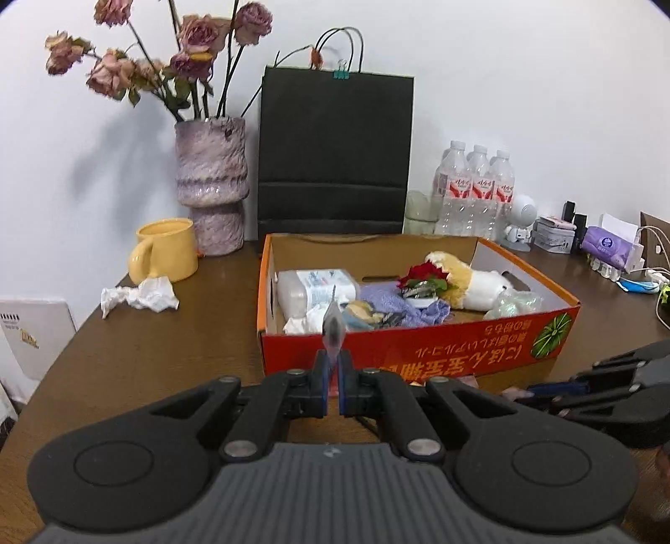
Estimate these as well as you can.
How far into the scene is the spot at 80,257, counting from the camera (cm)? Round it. 58 cm
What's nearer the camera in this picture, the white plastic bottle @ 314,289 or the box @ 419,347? the box
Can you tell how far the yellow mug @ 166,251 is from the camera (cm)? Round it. 41 cm
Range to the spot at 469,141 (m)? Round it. 0.61 m
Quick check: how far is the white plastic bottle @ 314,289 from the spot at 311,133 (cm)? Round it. 28 cm
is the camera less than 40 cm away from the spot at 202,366 yes
